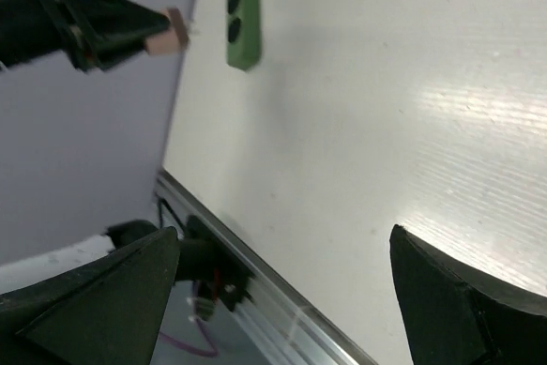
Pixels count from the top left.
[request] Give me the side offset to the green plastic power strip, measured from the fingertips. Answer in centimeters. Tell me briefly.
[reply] Looks like 6.6 cm left.
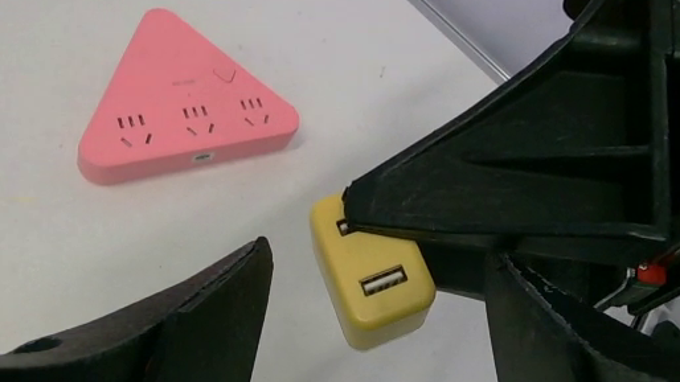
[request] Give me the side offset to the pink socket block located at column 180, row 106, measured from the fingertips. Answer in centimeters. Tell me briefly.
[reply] Looks like 14.6 cm left.
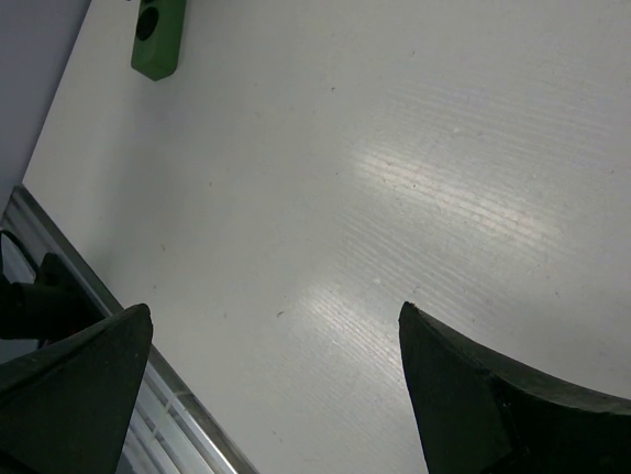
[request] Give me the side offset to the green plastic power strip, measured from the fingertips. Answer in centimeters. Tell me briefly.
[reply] Looks like 13.8 cm left.
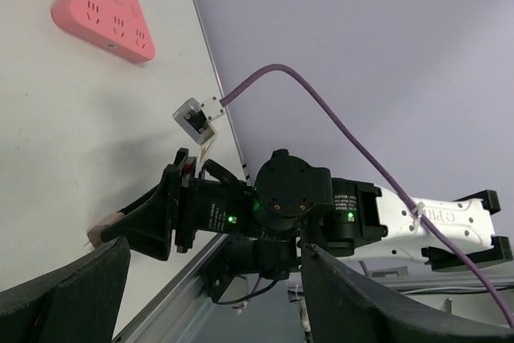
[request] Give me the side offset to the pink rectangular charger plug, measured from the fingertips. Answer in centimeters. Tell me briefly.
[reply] Looks like 15.1 cm left.
